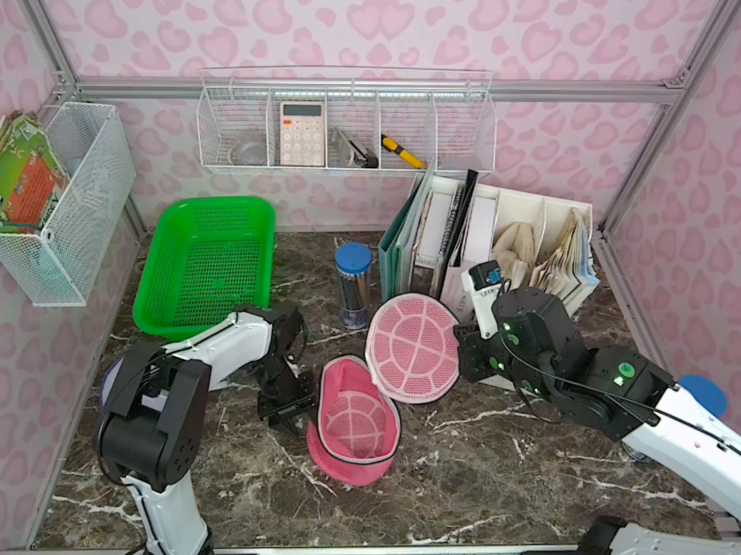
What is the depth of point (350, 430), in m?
0.902
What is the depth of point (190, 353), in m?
0.549
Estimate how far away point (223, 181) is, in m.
1.165
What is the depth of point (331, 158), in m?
1.015
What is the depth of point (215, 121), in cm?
100.3
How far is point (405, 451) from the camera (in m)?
0.879
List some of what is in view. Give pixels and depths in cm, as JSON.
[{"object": "blue lid pencil jar", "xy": [352, 260], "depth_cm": 90.6}, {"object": "clear tape roll", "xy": [247, 152], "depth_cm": 94.5}, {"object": "white calculator", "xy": [301, 125], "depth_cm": 96.1}, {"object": "yellow black utility knife", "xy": [387, 143], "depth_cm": 100.6}]
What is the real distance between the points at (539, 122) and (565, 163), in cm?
13.7
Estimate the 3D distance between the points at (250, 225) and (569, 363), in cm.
87.0
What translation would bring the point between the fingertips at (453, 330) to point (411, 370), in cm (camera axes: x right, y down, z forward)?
-5.6, 6.8, 4.4
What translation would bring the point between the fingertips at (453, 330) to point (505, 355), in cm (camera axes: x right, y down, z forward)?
3.0, 1.2, -14.3
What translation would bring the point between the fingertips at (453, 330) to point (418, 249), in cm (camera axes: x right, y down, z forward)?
-3.4, -12.6, 12.8
